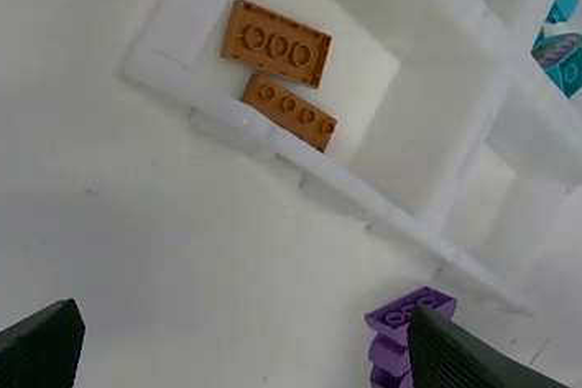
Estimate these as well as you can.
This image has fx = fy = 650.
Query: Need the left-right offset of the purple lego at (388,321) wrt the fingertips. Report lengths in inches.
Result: 3.6 inches right
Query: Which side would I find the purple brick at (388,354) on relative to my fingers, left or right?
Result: right
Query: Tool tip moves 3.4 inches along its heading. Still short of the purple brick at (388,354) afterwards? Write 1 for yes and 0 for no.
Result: 1
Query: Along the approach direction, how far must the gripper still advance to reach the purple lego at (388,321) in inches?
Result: 6.6 inches
